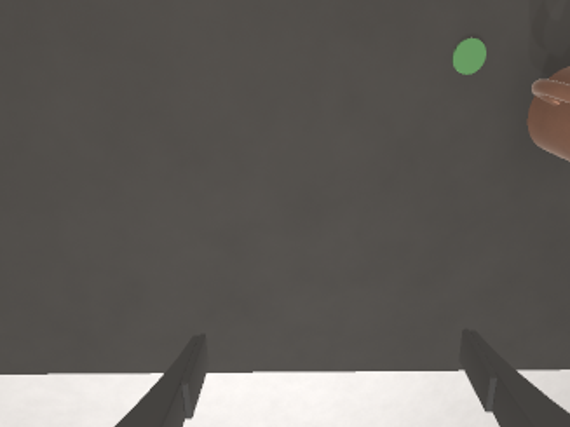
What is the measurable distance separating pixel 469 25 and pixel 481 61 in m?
0.028

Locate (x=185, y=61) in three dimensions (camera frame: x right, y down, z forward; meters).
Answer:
(-0.065, -0.101, 0.276)

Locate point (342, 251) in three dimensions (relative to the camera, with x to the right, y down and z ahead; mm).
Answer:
(51, 32, 356)

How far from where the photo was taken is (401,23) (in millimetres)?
277

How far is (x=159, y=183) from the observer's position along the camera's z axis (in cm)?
31.3

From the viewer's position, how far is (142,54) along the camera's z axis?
0.892ft

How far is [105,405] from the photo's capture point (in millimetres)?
1442

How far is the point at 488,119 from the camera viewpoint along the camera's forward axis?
0.315m

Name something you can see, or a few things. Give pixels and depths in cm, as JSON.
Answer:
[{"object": "coin", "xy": [469, 56], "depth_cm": 28.9}]

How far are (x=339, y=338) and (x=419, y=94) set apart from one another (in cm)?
23.6

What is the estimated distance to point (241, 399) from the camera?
4.933 ft

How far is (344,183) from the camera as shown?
0.327 metres

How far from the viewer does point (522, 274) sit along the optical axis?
1.279ft
